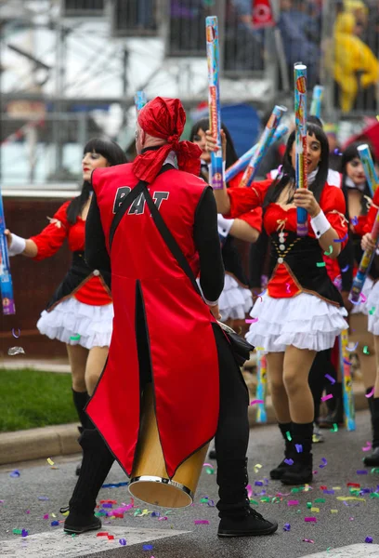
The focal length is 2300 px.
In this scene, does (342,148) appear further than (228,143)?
Yes

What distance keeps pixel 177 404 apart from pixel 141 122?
1.22 metres

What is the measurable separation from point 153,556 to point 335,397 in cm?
698

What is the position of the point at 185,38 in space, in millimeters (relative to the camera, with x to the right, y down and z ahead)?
(-52, -2987, 28625)

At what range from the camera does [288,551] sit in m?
9.87

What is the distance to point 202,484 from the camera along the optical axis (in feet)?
42.3

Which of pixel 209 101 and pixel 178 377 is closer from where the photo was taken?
pixel 178 377

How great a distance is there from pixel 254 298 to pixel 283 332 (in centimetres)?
348

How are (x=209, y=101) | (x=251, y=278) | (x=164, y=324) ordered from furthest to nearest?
(x=251, y=278), (x=209, y=101), (x=164, y=324)

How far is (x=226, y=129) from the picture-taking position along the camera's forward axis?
1424 cm

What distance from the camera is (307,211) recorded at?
12.2 m

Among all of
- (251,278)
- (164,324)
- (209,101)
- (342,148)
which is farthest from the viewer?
(342,148)

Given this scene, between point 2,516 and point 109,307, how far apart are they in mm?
2464

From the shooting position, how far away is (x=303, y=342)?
12.6 m

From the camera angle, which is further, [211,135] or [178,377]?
[211,135]

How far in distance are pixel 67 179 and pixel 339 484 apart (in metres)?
14.6

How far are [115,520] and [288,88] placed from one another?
1632 cm

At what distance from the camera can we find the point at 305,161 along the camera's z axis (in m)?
12.0

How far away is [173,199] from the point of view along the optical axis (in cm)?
954

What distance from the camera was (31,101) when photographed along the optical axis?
105 ft

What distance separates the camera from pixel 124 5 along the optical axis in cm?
2894

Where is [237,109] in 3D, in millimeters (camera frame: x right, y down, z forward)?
(453, -1604, 21766)

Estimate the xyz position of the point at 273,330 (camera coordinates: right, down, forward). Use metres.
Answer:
(0.47, 0.29, 12.85)
